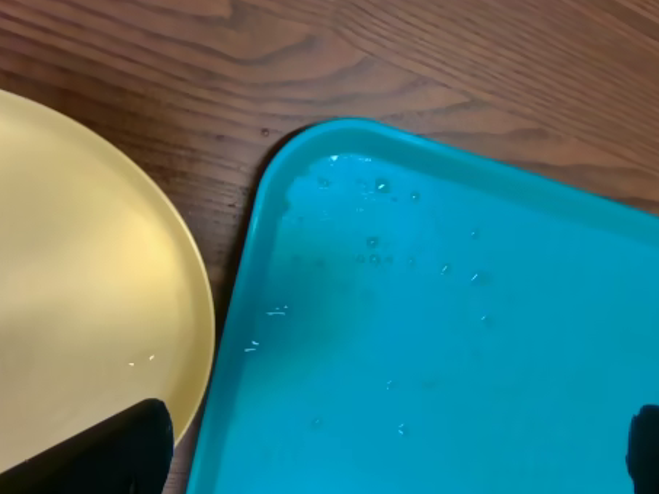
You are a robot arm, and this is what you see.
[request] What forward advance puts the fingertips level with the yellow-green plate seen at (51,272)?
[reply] 10.4 centimetres more.
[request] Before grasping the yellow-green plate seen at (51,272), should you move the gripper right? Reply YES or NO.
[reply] NO
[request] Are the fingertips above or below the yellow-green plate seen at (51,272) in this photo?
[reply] In the photo, the fingertips are below the yellow-green plate seen at (51,272).
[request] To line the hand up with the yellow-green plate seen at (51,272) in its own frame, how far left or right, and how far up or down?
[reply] Shift 14.7 centimetres left and 2.0 centimetres down.
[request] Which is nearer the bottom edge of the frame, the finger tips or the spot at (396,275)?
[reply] The finger tips are closer to the bottom edge than the spot at (396,275).
